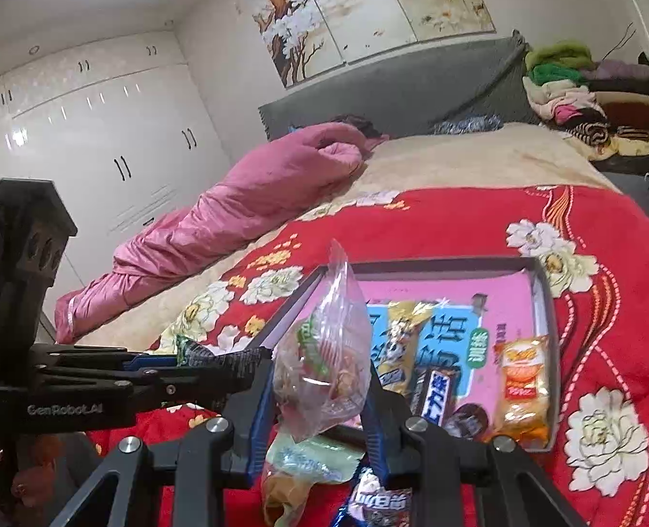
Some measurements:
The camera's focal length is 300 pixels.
1. Do you see a blue wrapped snack anywhere? Yes or no?
Yes.
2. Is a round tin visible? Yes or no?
No.
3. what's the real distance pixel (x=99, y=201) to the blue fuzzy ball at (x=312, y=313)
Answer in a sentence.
No blue fuzzy ball in view, so I can't say.
4. How far from the camera would you say the pale green packet is? Tell me briefly.
Maybe 19.2cm.
